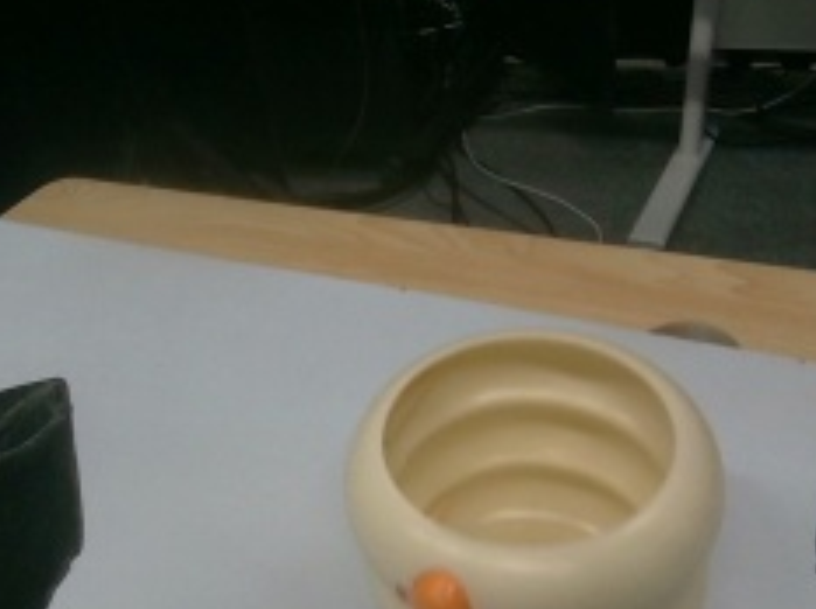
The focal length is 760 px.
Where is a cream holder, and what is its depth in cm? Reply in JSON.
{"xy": [534, 484], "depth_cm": 25.9}
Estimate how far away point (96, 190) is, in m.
0.645
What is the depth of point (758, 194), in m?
1.538
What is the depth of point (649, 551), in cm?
18.1
